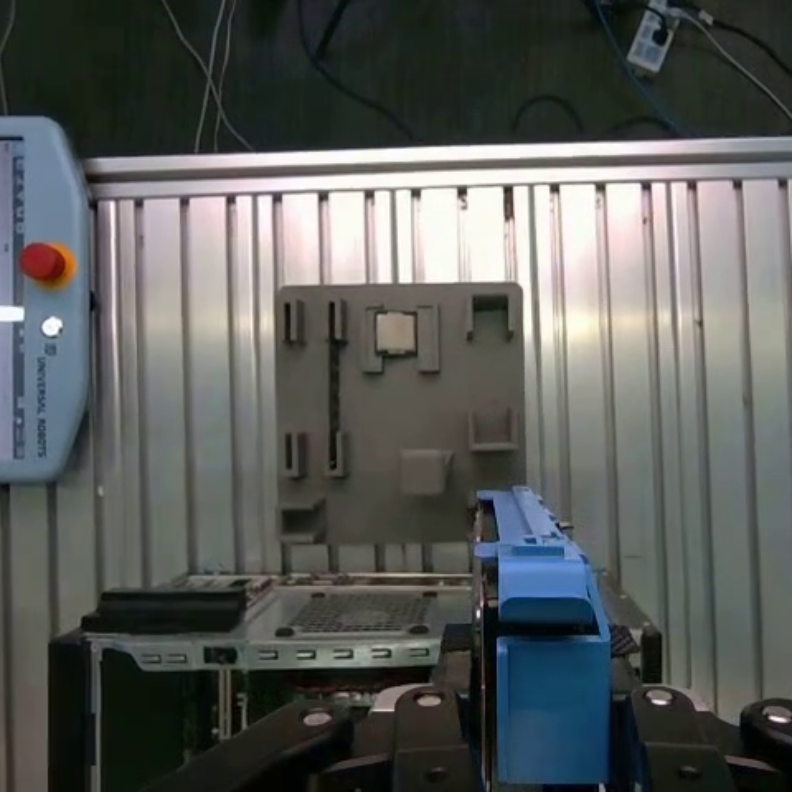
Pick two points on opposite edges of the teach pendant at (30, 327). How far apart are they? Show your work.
Actual size ≈ 29.8 cm
Edges: (30, 117), (30, 484)
Size in pixels = 484 - 117 = 367 px
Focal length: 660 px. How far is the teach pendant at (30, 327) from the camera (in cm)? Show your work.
Depth = focal length · actual size / size in pixels = 660 · 29.8 / 367 = 53.6 cm
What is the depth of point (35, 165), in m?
0.53
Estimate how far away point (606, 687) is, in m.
0.12
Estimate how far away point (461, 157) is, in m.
0.56
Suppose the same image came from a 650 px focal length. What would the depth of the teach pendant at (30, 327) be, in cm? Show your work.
Depth = focal length · actual size / size in pixels = 650 · 29.8 / 367 = 52.8 cm
